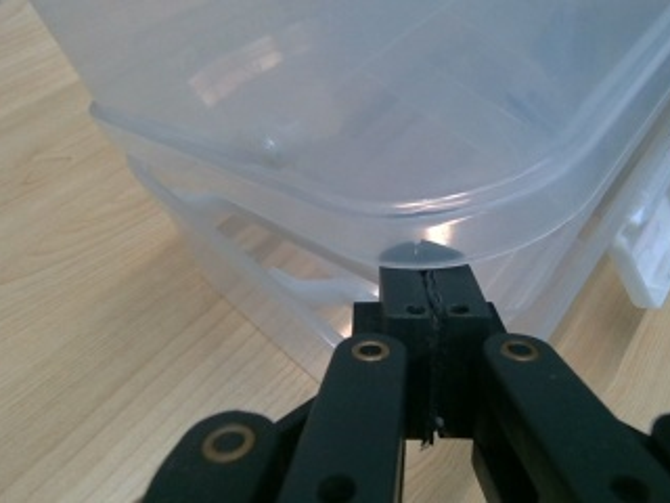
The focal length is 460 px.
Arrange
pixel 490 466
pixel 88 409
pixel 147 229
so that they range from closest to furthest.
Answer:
pixel 490 466, pixel 88 409, pixel 147 229

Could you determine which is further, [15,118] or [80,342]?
[15,118]

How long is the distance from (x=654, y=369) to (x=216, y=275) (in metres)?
0.264

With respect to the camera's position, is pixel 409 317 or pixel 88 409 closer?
pixel 409 317

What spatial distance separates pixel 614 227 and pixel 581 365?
101 millimetres

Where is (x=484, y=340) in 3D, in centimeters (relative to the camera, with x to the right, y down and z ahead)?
(2.7, 1.6, 7.9)

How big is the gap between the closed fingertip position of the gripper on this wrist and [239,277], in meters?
0.154

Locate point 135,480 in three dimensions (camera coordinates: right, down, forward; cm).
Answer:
(-9.6, 11.1, 22.6)

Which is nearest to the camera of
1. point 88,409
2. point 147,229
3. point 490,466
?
point 490,466

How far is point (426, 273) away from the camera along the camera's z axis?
0.102m

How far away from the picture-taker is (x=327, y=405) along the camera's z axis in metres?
0.062

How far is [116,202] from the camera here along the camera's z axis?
0.304m

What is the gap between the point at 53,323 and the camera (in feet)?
0.861

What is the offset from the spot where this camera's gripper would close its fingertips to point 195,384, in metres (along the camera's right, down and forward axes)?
(-0.093, 0.064, 0.137)

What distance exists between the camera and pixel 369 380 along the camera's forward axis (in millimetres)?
67

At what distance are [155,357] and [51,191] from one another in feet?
0.451

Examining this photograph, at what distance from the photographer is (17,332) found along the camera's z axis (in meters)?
0.260

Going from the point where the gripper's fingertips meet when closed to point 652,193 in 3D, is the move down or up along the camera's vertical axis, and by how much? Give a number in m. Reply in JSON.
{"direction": "up", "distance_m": 0.034}

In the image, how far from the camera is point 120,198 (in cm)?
30.5

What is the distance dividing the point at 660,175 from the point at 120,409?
0.291 metres

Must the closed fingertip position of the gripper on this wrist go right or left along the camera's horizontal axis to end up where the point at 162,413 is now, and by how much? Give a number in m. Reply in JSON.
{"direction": "left", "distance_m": 0.107}

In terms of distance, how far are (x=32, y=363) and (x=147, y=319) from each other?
0.059 meters

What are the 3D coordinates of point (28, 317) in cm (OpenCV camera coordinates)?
(-16.9, 3.6, 26.4)

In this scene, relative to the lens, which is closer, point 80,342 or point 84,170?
point 80,342

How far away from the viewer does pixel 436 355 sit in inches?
3.20

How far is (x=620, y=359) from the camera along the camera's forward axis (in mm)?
259

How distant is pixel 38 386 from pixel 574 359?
29.5cm
